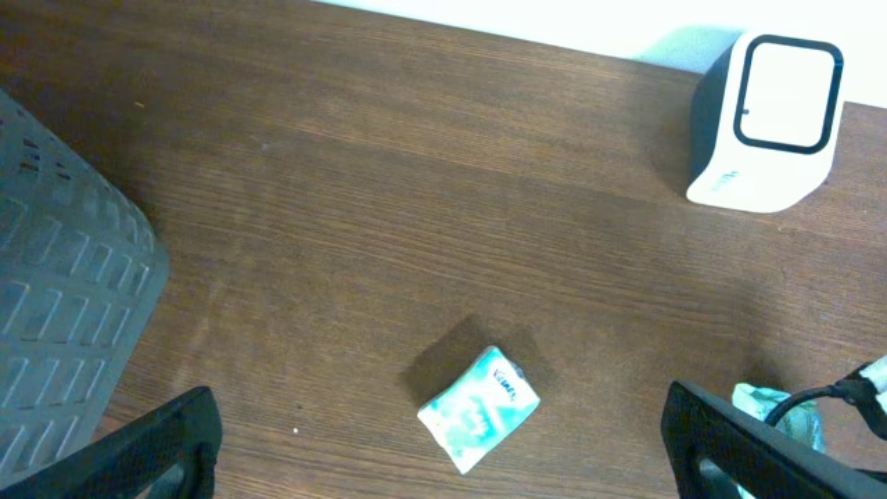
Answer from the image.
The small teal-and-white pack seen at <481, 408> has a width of 5.1 cm.
